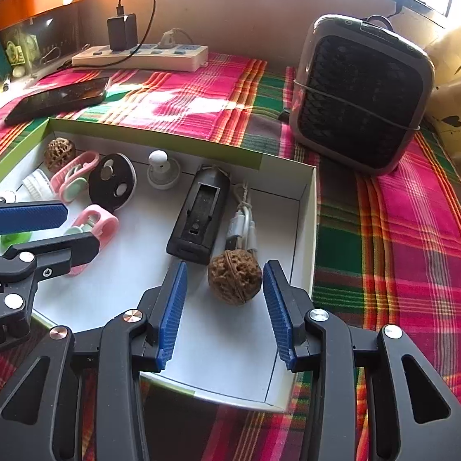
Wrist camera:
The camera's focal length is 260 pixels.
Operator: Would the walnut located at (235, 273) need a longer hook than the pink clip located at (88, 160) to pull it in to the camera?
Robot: No.
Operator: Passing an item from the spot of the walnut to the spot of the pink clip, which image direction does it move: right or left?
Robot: Left.
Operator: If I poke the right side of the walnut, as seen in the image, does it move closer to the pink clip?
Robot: Yes.
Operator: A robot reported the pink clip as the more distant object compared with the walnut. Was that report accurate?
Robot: Yes.
